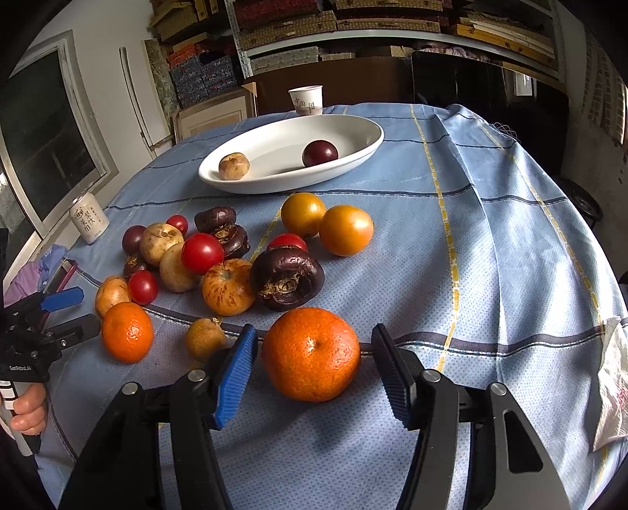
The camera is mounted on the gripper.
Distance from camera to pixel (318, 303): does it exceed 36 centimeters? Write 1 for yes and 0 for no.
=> 0
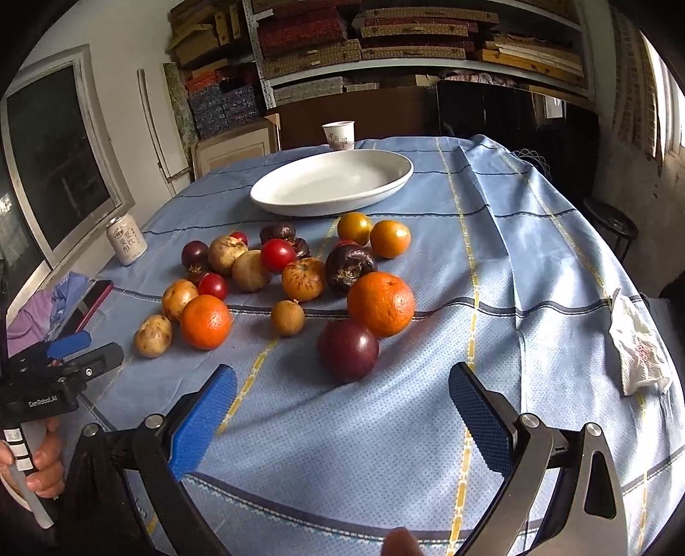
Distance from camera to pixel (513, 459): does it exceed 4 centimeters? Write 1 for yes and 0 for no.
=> 1
